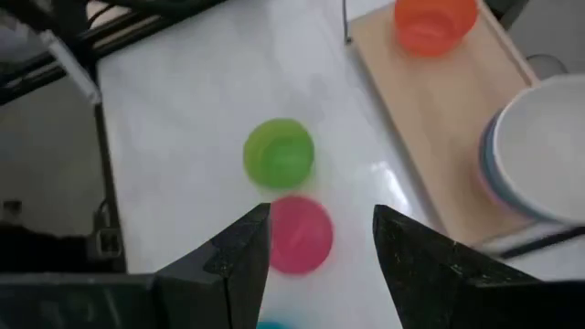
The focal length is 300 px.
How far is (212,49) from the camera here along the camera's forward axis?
604 mm

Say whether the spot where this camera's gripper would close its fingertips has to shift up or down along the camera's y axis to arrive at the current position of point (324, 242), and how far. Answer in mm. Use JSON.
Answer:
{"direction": "down", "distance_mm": 101}

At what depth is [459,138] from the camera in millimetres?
424

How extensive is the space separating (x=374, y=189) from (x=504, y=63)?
10.39 inches

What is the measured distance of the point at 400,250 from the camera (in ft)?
0.273

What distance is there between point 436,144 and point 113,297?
457 mm

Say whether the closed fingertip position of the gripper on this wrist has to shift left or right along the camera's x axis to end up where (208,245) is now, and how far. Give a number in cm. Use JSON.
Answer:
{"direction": "left", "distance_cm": 3.2}

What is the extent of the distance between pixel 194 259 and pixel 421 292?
5.5cm

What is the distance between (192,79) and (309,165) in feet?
1.007

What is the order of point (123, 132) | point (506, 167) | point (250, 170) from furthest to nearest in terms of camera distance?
1. point (123, 132)
2. point (250, 170)
3. point (506, 167)

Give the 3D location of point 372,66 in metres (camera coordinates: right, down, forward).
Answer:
(0.125, -0.160, 0.476)

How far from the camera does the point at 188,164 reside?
550 mm

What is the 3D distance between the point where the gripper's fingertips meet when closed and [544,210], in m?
0.284

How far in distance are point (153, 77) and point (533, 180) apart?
650 mm

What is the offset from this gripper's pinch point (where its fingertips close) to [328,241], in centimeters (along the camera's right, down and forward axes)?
(4.3, 9.9, 35.4)

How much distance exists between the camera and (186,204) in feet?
1.747

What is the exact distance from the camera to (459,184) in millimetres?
410

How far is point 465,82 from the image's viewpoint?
0.438 metres

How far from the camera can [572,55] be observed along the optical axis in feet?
1.553

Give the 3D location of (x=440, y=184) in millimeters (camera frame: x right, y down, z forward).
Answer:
(204, 25, 416)

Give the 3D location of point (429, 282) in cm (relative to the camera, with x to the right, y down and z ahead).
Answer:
(3.2, 2.7, 6.9)

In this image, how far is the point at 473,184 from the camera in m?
0.406

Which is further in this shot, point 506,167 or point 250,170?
point 250,170

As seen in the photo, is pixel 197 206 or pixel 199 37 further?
pixel 199 37

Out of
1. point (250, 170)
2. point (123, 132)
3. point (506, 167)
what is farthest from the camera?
point (123, 132)

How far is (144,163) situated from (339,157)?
368 millimetres

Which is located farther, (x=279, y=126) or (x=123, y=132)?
(x=123, y=132)
